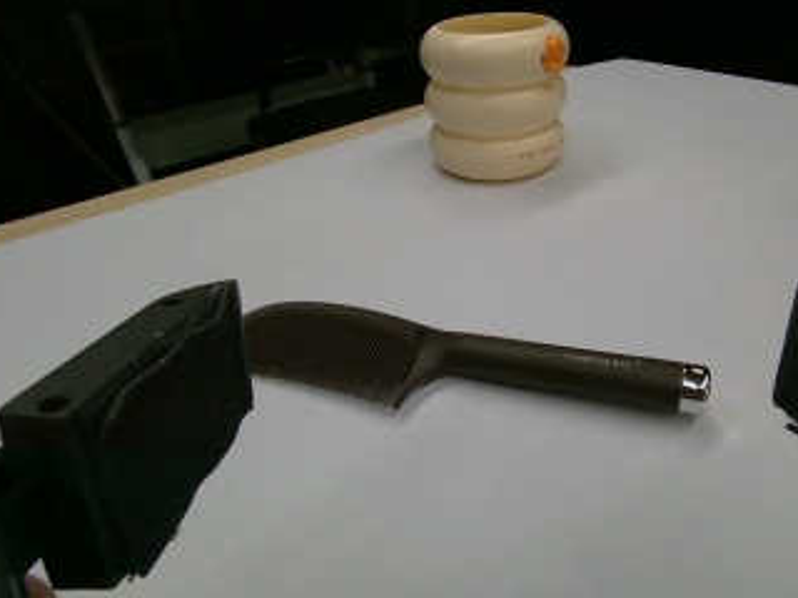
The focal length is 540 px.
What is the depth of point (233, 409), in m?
0.086
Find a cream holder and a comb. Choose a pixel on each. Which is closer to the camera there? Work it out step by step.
Cream holder: at (495, 56), depth: about 33.9 cm
Comb: at (347, 350), depth: about 24.0 cm
Compare the depths: 24.0 < 33.9
Closer: comb
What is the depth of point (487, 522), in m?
0.177
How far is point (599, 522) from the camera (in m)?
0.176
